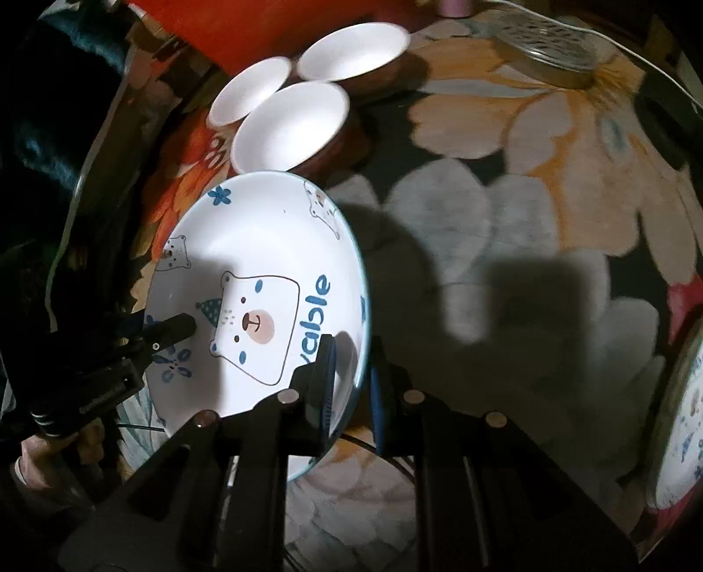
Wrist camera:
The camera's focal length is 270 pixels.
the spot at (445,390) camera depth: 16 cm.
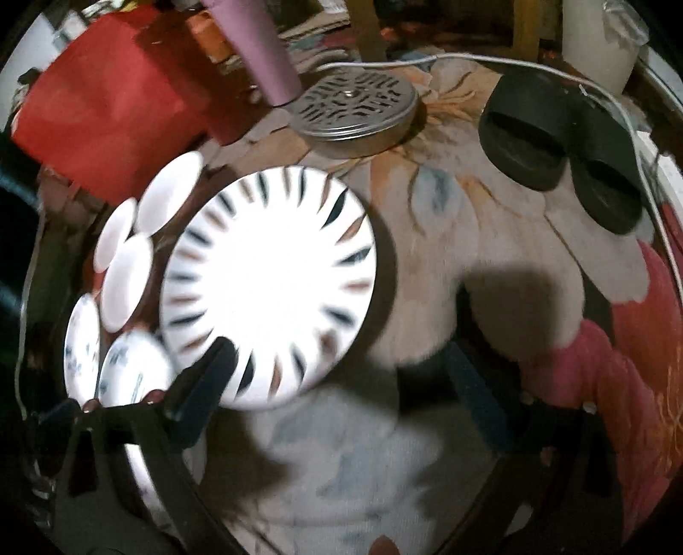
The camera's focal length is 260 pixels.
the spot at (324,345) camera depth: 17 cm.
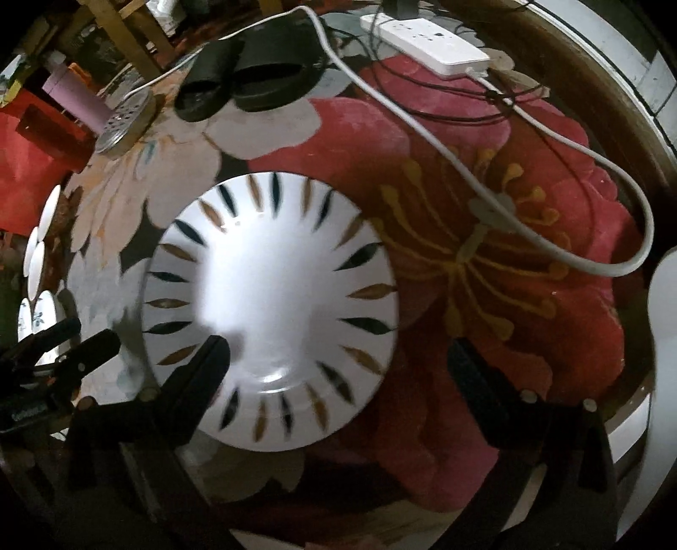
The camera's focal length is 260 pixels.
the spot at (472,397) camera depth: 8 cm.
